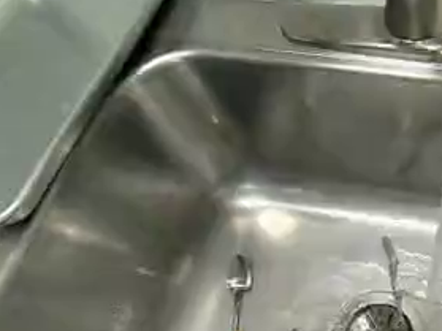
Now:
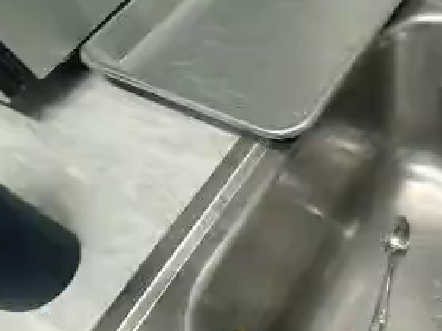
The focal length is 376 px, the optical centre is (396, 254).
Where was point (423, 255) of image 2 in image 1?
[269, 288]
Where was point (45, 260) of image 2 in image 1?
out of view
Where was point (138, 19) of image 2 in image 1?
out of view
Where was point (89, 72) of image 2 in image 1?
out of view
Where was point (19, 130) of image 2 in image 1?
out of view
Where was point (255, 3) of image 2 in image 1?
out of view
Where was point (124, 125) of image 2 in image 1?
out of view
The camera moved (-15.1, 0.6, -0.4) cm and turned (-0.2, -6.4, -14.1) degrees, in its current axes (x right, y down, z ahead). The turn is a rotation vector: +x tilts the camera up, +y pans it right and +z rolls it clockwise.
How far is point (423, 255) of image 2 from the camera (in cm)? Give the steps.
In image 1: (269, 288)
Lens distortion: small
With the camera's turn undone = (269, 288) rotated by (0.2, 6.4, 14.1) degrees = (310, 260)
Shift in x = 310 - 423 = -113 px
Pixels from centre = 310 - 396 = -86 px
Depth = (focal length * move right - pixels from centre * move ahead) / shift = (376 * (-15.1) - (-86) * (-0.4)) / (-113) = (-5677.6 - 34.4) / (-113) = -5712 / (-113) = 50.5 cm
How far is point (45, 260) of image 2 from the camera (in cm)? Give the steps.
In image 1: out of view, so can't triangulate
Depth by eye ~ 24.8 cm
